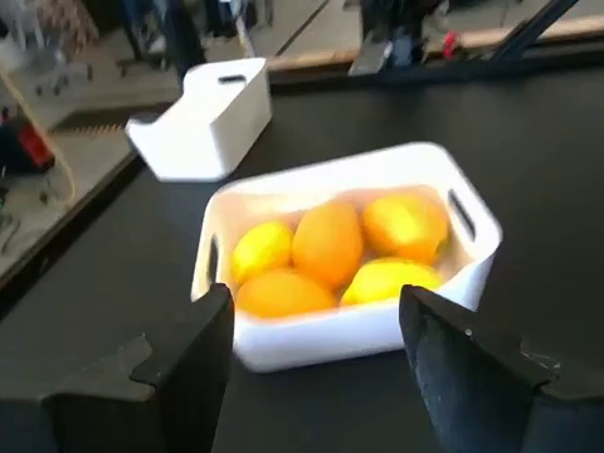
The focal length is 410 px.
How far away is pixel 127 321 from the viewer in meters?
0.369

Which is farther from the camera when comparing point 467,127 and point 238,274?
point 467,127

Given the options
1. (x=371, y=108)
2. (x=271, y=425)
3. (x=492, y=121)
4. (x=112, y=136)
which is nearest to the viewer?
(x=271, y=425)

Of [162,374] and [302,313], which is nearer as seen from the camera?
[162,374]

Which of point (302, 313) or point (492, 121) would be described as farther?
point (492, 121)

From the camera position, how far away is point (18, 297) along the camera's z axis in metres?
0.427

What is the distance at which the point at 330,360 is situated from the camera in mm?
300

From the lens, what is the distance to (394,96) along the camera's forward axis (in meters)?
0.606

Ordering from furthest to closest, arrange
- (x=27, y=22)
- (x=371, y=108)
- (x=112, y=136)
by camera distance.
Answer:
1. (x=27, y=22)
2. (x=112, y=136)
3. (x=371, y=108)

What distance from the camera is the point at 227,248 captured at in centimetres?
34.1

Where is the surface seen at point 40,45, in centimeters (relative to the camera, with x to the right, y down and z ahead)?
(-260.2, -180.0, 391.0)

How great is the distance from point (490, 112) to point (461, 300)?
34.3cm

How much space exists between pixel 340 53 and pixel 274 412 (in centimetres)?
65.1

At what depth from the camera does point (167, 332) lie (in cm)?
7.4

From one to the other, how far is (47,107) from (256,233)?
399.5 centimetres

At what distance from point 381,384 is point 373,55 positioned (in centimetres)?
56.3

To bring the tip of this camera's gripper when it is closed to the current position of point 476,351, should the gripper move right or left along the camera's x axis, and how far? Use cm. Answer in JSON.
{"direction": "right", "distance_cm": 2.6}

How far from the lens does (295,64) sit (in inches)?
29.38

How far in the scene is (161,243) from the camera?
1.480ft

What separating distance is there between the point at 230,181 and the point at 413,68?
0.329 m

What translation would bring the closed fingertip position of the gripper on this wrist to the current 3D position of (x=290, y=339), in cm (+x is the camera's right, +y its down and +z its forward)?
(-1.3, 5.5, 16.2)

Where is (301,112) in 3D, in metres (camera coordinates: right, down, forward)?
(-0.002, -0.175, 0.628)

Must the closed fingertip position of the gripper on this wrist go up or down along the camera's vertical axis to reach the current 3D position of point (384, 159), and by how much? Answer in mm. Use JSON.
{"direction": "up", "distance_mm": 76}

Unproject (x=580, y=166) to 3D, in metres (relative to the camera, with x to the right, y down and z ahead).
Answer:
(0.270, -0.058, 0.407)

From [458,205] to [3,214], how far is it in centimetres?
281.4

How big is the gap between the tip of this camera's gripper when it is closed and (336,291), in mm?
209

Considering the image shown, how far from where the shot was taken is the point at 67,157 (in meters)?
2.763
